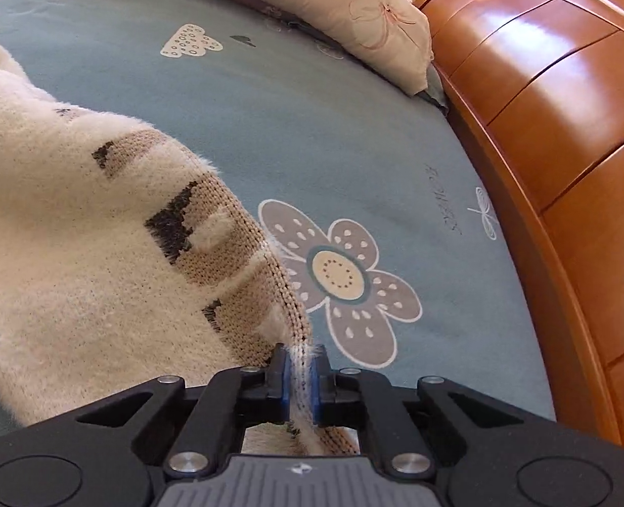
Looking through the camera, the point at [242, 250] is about 15 cm away.
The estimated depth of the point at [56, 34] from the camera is 30 cm.
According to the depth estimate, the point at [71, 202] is 15 cm from the camera.
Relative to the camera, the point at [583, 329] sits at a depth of 35 cm.
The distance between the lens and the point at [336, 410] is 9 cm.
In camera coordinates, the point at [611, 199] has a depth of 39 cm.
